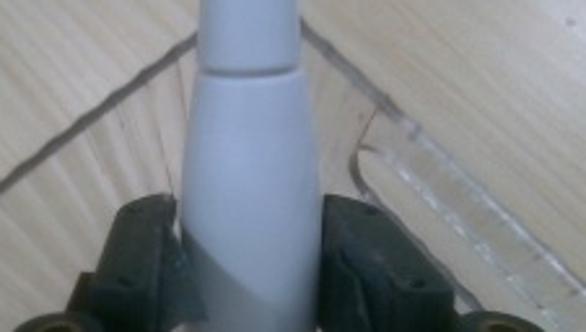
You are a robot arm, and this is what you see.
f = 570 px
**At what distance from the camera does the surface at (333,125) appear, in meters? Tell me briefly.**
The camera is 0.222 m from the surface at (333,125).

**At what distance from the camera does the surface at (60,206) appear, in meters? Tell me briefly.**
The camera is 0.194 m from the surface at (60,206).

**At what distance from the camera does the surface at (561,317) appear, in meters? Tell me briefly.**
The camera is 0.200 m from the surface at (561,317).

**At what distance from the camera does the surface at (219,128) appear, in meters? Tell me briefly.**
The camera is 0.081 m from the surface at (219,128).

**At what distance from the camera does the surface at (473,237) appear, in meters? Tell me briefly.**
The camera is 0.209 m from the surface at (473,237).

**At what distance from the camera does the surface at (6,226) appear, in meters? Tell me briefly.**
The camera is 0.187 m from the surface at (6,226).

